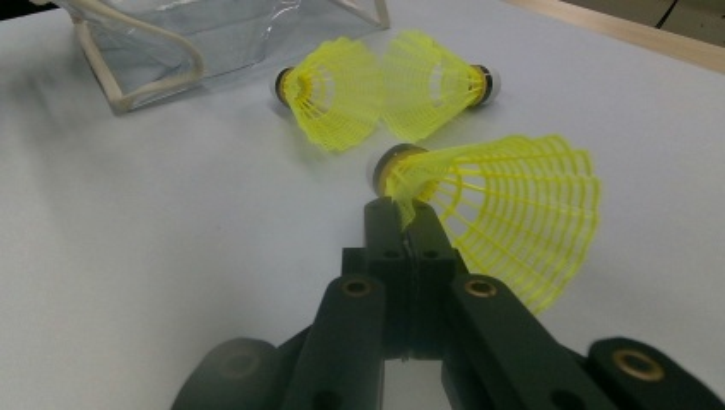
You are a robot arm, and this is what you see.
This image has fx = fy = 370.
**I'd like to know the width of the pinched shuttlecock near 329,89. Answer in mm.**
Maybe 62 mm.

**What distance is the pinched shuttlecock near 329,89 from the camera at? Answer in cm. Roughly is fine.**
Looks like 25 cm.

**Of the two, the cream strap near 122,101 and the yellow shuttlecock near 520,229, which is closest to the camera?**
The yellow shuttlecock.

